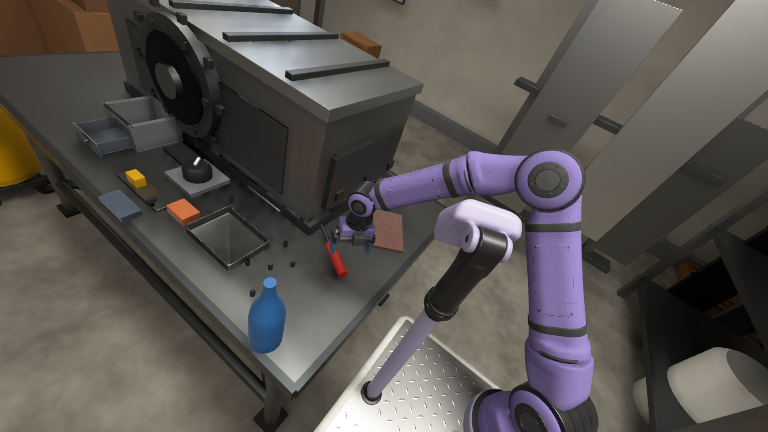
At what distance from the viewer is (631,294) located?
290.2 centimetres

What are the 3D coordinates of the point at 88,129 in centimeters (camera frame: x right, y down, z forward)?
(-114.5, -33.5, 117.9)

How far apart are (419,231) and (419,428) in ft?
2.564

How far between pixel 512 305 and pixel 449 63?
3.172 m

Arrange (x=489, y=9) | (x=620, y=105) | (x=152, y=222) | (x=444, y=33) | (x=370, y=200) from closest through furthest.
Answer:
(x=370, y=200) → (x=152, y=222) → (x=620, y=105) → (x=489, y=9) → (x=444, y=33)

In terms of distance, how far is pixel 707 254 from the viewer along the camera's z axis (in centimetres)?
340.1

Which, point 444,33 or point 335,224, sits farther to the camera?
point 444,33

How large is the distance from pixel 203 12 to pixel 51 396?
165.0cm

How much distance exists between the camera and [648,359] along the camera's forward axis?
200.3cm

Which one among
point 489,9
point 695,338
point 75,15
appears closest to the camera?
point 75,15

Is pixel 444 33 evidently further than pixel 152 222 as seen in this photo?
Yes

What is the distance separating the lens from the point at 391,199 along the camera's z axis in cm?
71.0

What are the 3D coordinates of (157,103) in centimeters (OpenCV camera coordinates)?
(-97.0, -48.2, 130.3)

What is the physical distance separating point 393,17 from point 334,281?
14.037 feet

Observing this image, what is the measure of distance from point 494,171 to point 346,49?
3.224 ft

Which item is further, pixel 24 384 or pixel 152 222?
pixel 24 384

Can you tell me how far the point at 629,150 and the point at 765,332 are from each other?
1091 mm

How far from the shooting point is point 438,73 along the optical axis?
163.14 inches

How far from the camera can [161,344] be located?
1499mm

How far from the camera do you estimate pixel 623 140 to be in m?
1.851

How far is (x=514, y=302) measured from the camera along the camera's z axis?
238.8 cm

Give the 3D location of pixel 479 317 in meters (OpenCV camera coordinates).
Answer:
(0.686, 0.729, 2.183)

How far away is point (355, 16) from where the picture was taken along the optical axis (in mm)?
4435
